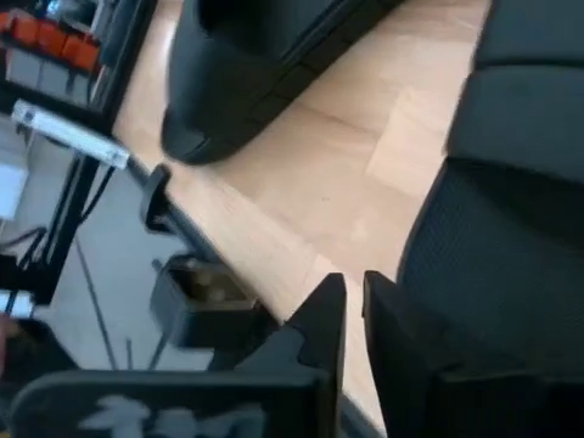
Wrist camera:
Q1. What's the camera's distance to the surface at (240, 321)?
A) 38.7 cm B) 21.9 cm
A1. B

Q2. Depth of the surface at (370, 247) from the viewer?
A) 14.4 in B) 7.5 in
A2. B

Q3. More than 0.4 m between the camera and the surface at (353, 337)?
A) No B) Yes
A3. A

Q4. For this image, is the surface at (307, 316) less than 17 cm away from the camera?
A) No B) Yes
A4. B

